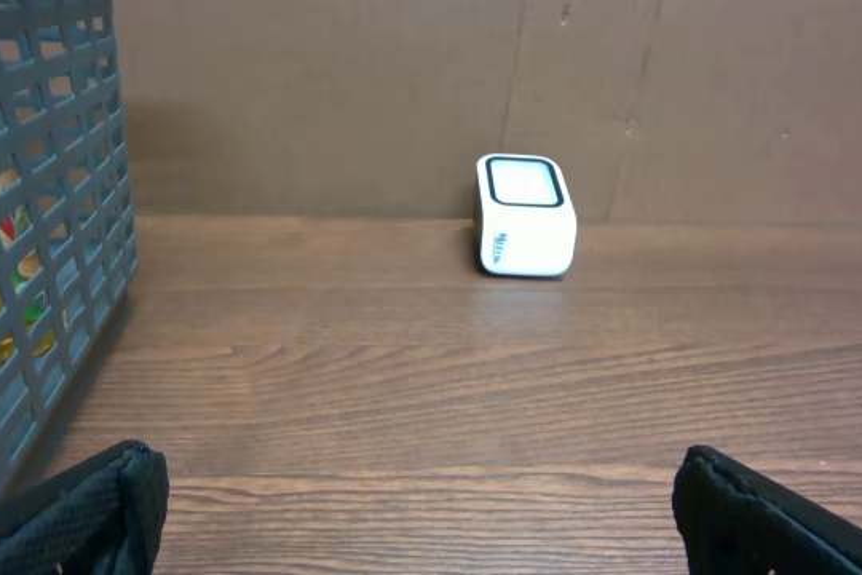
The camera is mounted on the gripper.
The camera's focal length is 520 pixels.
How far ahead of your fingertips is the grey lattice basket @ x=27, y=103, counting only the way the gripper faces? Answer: 18.7 cm or so.
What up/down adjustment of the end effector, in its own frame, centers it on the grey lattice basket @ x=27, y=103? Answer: Shift 4.4 cm up.
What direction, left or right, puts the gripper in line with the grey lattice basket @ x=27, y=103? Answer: From what I can see, left.
